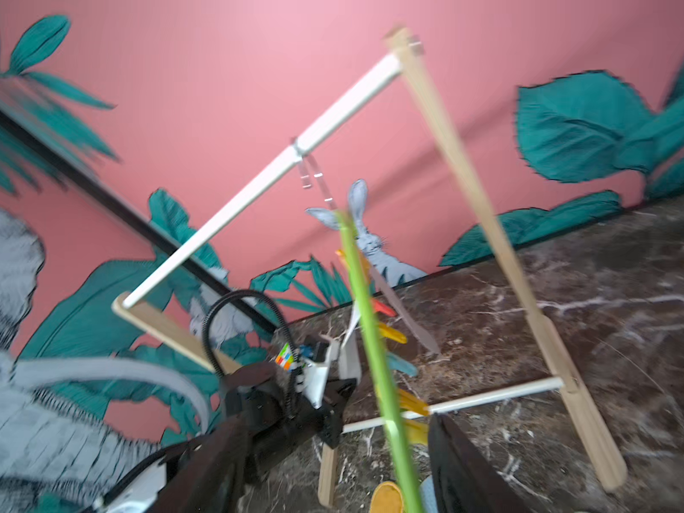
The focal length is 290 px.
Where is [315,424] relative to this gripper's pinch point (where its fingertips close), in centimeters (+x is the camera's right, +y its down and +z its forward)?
(-3.6, 16.9, 30.5)

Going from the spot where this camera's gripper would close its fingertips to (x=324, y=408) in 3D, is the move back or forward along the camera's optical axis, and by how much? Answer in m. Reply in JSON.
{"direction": "forward", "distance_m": 0.309}

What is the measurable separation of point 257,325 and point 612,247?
3.165ft

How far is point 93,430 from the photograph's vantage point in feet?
2.02

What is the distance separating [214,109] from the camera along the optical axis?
57.9cm

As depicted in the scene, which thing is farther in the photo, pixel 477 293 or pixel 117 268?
pixel 117 268

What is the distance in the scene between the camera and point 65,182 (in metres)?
0.72

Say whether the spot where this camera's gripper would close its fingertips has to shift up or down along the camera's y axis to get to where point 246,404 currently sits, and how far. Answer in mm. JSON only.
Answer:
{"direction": "down", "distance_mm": 110}

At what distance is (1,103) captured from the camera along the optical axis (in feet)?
2.17

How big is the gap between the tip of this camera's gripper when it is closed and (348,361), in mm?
394

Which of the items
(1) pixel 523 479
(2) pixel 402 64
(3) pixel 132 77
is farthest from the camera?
(3) pixel 132 77

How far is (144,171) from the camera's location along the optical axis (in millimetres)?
716

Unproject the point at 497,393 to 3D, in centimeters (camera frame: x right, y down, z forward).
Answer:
(23.7, 19.6, 44.1)

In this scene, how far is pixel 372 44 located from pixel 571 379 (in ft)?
1.71

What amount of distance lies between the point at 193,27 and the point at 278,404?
58.4 centimetres

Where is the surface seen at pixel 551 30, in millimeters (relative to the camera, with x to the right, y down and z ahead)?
(284, -286, 405)

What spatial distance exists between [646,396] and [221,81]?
0.77m

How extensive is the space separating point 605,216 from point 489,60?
33.1cm

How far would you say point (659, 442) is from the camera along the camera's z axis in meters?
0.32

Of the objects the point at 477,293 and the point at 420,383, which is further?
the point at 477,293

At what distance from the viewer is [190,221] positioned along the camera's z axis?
0.80 meters

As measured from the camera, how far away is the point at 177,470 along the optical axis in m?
0.32

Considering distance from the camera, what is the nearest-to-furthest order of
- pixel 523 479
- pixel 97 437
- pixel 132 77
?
1. pixel 523 479
2. pixel 132 77
3. pixel 97 437

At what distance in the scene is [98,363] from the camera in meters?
0.66

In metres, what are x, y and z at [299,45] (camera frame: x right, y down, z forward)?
(-0.071, -0.323, 0.478)

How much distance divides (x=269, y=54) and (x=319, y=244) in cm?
40.0

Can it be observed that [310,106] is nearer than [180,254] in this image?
No
